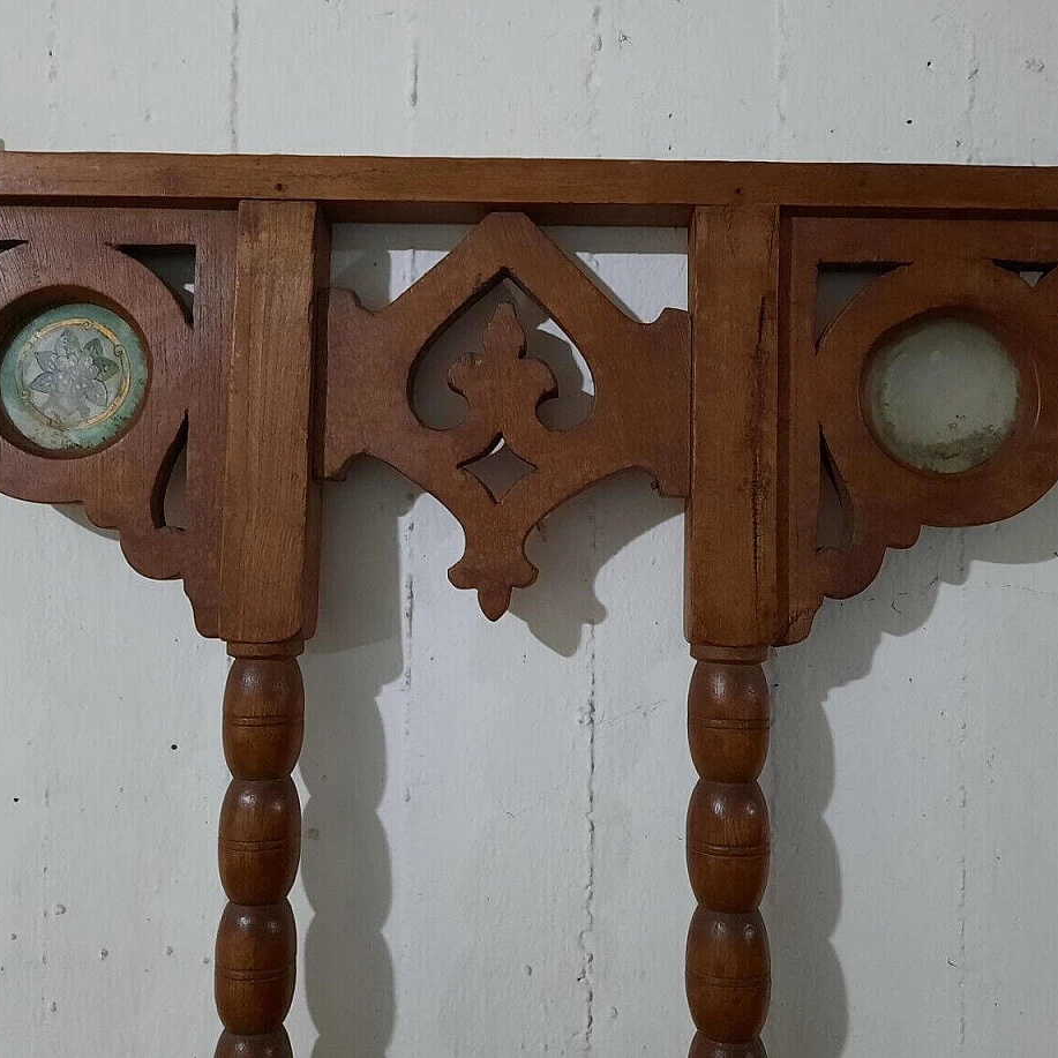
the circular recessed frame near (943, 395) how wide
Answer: 7.5 cm
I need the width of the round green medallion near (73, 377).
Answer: 7.2 cm
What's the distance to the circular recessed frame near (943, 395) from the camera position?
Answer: 71.9 cm
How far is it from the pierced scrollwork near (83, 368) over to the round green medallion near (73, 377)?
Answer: 0.6 cm
